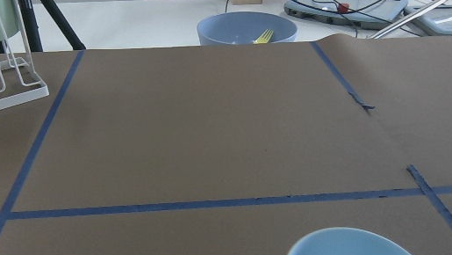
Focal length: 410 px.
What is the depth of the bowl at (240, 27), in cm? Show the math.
True size ≈ 19.7 cm
Edge pixels: (197, 29), (296, 26)
Apparent size = √((296 − 197)² + (29 − 26)²) = 99 px
Distance = focal length × true size ÷ apparent size = 410 × 19.7 ÷ 99 = 81.6 cm
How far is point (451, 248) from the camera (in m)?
0.337
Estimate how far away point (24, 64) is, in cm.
62.7
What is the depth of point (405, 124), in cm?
49.3
